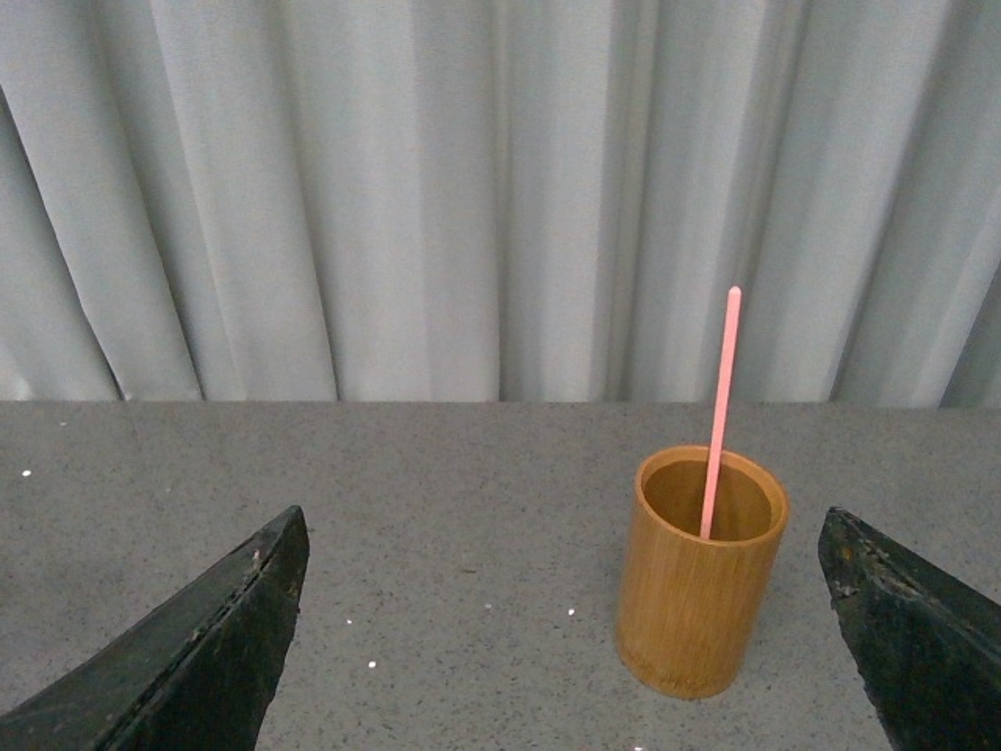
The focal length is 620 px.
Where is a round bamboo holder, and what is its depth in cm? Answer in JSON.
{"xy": [699, 592], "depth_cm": 32.4}
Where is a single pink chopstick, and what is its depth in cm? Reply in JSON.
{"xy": [718, 410], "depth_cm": 36.2}
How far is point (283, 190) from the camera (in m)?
0.542
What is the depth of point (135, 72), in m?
0.514
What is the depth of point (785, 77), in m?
0.546
